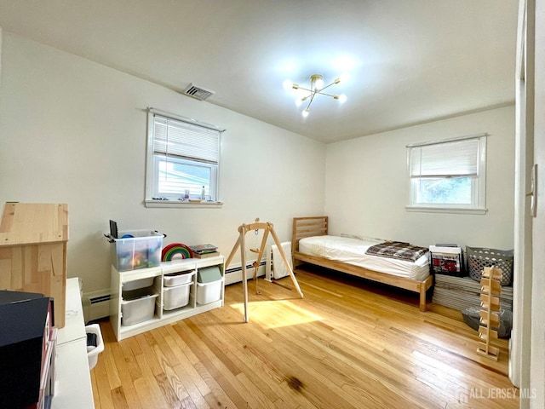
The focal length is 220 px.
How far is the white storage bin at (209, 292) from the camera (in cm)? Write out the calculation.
Edge pixels: (196, 292), (222, 292)
Real size: about 27.8 cm
Apparent size = 222 - 196 = 26 px
Distance = focal length * real size / apparent size = 220 * 27.8 / 26 = 235.2 cm
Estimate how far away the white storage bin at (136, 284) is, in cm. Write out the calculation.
Edge pixels: (122, 287), (153, 281)
Real size: about 32.8 cm
Apparent size = sqrt((153 - 122)^2 + (287 - 281)^2) = 32 px
Distance = focal length * real size / apparent size = 220 * 32.8 / 32 = 225.5 cm
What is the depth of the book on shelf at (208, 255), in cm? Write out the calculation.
Edge pixels: (194, 256), (219, 254)
Real size: about 29.6 cm
Apparent size = sqrt((219 - 194)^2 + (256 - 254)^2) = 25 px
Distance = focal length * real size / apparent size = 220 * 29.6 / 25 = 260.5 cm
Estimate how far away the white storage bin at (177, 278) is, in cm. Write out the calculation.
Edge pixels: (163, 279), (194, 274)
Real size: about 31.8 cm
Apparent size = sqrt((194 - 163)^2 + (279 - 274)^2) = 31 px
Distance = focal length * real size / apparent size = 220 * 31.8 / 31 = 225.7 cm
